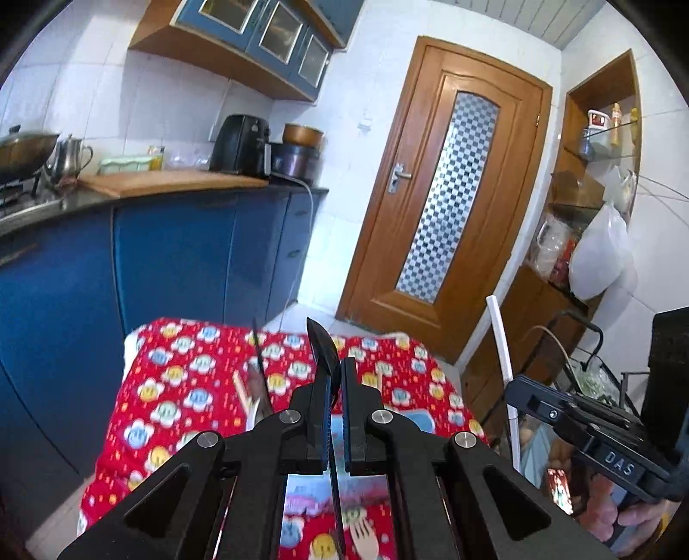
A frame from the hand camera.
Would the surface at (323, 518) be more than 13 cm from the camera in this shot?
yes
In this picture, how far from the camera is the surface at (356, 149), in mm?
1360 mm
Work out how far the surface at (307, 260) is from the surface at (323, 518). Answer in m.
1.561 m
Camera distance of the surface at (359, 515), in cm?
22.4 cm
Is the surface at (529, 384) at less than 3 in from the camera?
no
